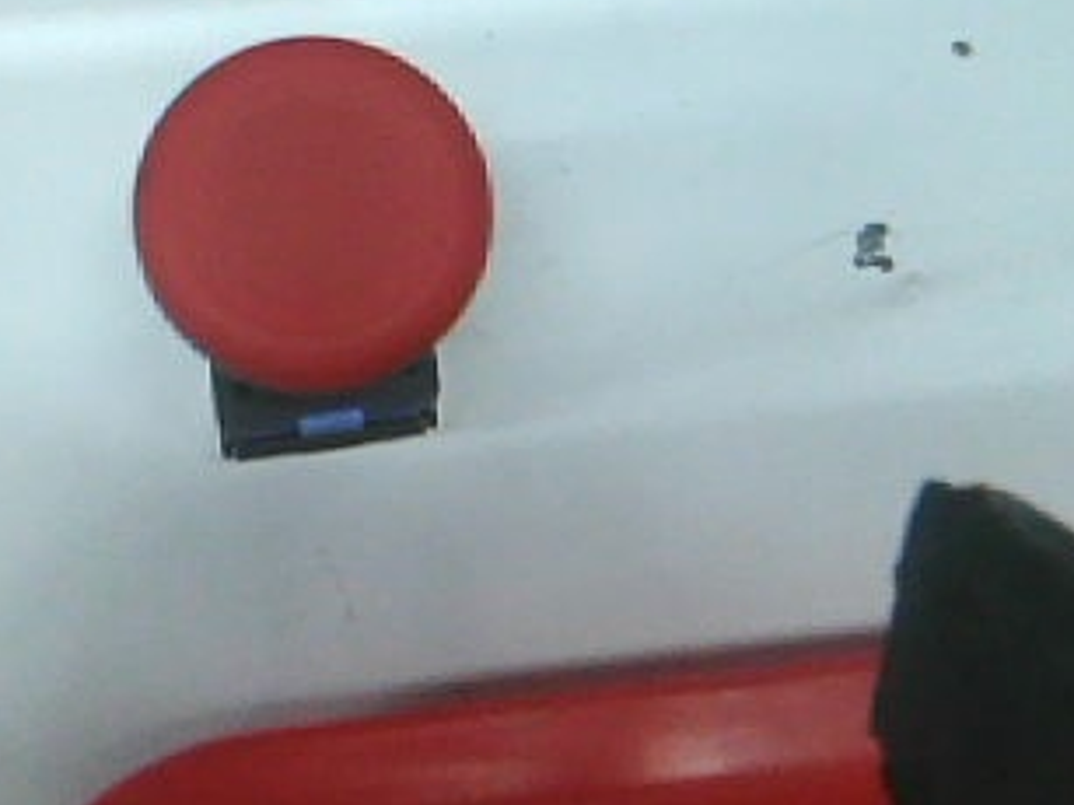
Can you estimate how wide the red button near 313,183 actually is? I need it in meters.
0.038 m
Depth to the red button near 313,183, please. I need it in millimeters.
183 mm
